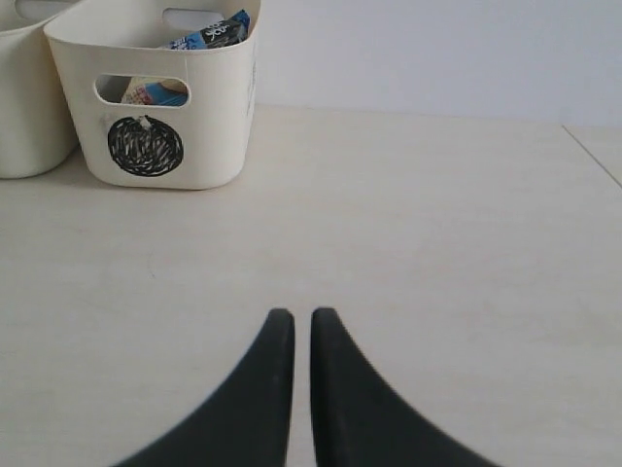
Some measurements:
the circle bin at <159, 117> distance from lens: 42.7 cm
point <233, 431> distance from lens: 6.7 cm
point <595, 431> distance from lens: 29.5 cm
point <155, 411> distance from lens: 28.8 cm
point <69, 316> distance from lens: 34.3 cm
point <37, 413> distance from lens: 28.2 cm
